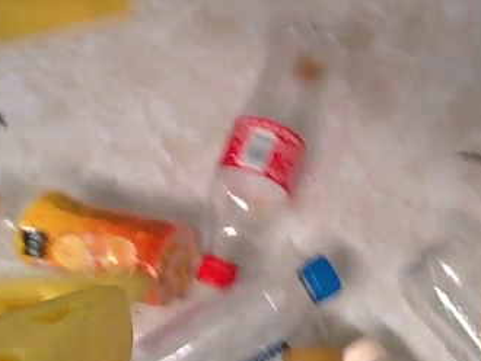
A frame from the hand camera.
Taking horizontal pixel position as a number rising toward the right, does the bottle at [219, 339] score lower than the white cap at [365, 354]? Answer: yes
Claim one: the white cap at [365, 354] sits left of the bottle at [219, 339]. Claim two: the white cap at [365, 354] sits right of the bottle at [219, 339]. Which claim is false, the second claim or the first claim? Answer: the first claim
